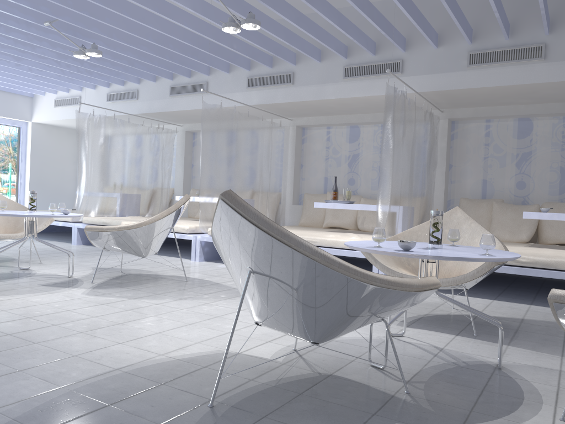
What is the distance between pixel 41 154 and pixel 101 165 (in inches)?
116

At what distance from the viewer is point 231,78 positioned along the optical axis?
6.67m

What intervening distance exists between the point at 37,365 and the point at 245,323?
3.84ft

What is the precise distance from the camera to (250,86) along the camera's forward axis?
6.47m

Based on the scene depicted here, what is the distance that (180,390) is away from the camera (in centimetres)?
183

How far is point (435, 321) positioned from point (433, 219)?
1.06 meters

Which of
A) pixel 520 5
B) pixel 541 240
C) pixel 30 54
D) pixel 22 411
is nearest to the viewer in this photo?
pixel 22 411

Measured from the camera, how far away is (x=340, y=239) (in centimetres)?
474

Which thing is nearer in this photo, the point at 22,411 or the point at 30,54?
the point at 22,411

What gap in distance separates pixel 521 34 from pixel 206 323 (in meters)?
4.17

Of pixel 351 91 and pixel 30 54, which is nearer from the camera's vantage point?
pixel 351 91

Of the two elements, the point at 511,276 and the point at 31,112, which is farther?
the point at 31,112

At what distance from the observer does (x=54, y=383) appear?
6.05ft

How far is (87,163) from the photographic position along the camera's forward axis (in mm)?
6858

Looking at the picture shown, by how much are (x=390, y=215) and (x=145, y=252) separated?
230 centimetres

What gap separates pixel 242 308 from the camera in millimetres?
3278

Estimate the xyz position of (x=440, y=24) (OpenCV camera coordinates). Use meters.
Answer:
(1.68, -2.01, 5.22)

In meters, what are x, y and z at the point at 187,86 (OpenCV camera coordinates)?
(-1.37, -1.81, 7.06)

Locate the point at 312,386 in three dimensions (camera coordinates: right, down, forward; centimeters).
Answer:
(12, 69, 194)

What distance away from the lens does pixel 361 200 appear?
664cm

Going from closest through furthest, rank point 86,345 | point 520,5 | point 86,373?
1. point 86,373
2. point 86,345
3. point 520,5

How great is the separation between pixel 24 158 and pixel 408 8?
7.68 m

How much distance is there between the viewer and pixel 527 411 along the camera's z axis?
1795 millimetres
